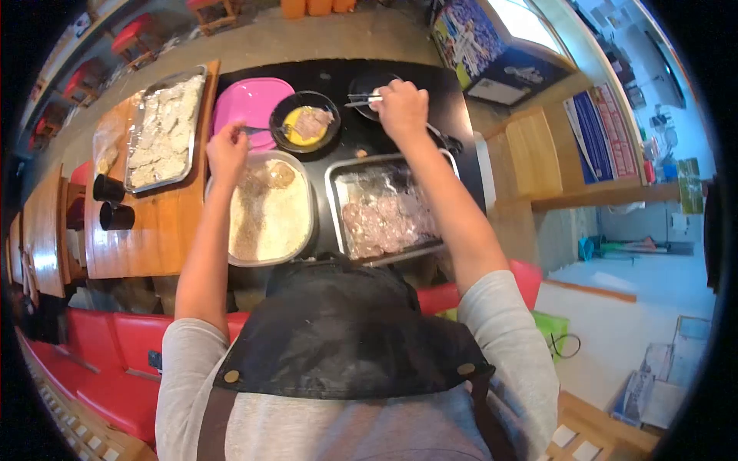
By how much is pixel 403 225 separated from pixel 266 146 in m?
0.400

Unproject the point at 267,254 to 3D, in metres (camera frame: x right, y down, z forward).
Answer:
(-0.207, 0.047, 0.483)

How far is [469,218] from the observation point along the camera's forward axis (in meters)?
0.316

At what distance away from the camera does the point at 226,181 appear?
0.298m

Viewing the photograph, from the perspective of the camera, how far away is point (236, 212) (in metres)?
0.474

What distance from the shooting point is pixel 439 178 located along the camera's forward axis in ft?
1.094

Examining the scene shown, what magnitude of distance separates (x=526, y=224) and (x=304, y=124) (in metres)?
1.727

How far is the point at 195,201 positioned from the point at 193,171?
0.240ft

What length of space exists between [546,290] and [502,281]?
2020 millimetres

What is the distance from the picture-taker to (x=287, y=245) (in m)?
0.488

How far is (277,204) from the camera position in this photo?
1.618 ft

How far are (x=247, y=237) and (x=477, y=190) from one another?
0.636 meters

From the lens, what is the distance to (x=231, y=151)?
0.307 m

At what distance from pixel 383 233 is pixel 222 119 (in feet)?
1.720

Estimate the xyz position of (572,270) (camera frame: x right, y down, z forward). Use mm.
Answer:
(2090, 371, 1611)

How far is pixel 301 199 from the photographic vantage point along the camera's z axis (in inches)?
19.54

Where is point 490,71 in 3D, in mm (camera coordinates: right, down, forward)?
(759, -951, 992)

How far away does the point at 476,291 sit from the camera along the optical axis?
0.272 meters
